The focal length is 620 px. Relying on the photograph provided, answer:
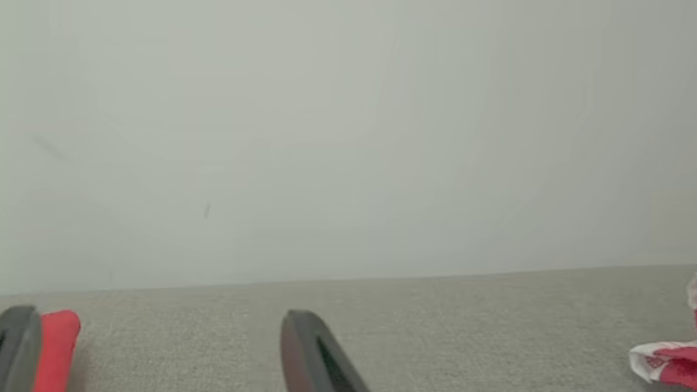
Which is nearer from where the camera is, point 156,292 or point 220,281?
point 156,292

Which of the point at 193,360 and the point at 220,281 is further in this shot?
the point at 220,281

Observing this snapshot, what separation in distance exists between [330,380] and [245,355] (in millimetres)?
265

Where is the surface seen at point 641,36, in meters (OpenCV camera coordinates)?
(0.241, -0.134, 0.621)

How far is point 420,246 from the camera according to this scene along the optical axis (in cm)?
66.8

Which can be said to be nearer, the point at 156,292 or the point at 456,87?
the point at 156,292

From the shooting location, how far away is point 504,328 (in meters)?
0.389

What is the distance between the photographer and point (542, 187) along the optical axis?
0.659 metres

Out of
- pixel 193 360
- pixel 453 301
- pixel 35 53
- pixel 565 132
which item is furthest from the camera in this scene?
pixel 565 132

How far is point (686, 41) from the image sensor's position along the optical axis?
0.627 m

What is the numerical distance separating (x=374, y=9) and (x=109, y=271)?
0.377 m

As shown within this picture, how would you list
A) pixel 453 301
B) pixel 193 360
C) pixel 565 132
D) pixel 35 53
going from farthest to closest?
1. pixel 565 132
2. pixel 35 53
3. pixel 453 301
4. pixel 193 360

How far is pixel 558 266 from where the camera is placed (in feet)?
2.258

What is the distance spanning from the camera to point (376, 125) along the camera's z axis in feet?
2.040

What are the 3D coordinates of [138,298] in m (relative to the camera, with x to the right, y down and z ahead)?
(-0.150, 0.075, 0.428)

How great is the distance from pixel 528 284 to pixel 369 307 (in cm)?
11.2

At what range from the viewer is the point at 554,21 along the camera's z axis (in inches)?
23.95

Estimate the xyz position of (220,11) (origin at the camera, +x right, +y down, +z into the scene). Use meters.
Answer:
(-0.117, -0.170, 0.570)

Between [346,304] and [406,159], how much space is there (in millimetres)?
251

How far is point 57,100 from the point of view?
0.577m

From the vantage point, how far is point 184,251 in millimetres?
645

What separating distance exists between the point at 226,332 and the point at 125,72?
32.3 cm

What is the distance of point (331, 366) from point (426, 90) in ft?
1.762
